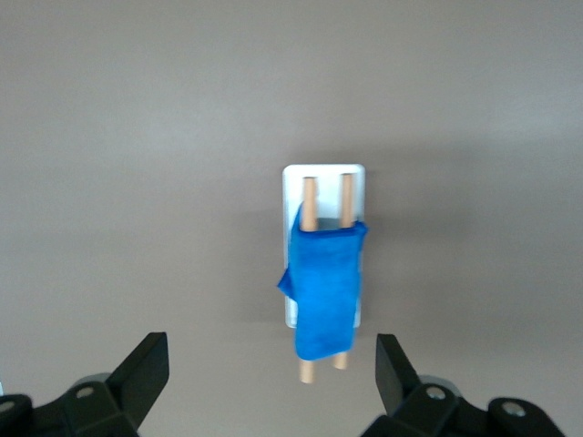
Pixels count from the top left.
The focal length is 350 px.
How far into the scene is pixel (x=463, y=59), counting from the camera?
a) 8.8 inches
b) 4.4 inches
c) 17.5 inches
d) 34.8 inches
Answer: c)
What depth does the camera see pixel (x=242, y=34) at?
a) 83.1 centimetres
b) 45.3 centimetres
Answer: b)
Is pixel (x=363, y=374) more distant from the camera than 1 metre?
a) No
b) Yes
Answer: a)
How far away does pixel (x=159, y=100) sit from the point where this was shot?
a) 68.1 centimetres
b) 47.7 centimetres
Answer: b)
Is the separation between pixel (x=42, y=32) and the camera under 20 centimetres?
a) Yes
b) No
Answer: b)
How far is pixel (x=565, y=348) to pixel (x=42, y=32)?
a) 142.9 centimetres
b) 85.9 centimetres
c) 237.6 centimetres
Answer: b)
